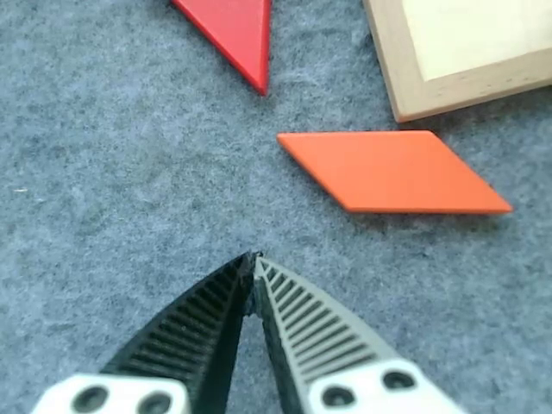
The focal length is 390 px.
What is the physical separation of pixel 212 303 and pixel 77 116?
0.095 meters

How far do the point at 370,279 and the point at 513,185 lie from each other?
0.177 feet

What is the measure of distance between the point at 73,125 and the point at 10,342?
0.282 ft

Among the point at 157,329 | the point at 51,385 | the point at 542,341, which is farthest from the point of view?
the point at 51,385

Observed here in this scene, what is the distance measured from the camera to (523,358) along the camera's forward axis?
0.121 metres

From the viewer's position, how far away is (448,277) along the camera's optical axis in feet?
0.411

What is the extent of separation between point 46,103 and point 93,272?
6.8 centimetres

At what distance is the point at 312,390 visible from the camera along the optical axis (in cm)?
7.3

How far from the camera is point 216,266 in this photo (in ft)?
0.450

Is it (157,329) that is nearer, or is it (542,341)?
(157,329)

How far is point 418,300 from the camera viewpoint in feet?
0.414

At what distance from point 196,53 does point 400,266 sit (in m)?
0.104

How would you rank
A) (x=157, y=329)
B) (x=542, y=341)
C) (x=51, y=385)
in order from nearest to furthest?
(x=157, y=329), (x=542, y=341), (x=51, y=385)

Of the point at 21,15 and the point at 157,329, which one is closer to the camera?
the point at 157,329

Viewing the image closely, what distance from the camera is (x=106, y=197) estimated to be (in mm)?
145

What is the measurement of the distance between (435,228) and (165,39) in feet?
0.383

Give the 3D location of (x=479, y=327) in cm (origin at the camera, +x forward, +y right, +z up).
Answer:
(12.3, 6.4, -3.8)

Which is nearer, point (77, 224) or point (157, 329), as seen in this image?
point (157, 329)

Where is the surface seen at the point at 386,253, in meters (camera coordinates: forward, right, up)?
(0.128, 0.037, -0.015)

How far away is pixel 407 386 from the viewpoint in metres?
0.075

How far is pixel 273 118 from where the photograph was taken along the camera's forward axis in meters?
0.136

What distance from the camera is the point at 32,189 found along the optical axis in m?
0.150

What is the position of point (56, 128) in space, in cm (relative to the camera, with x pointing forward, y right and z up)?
(15.0, -8.4, 3.0)
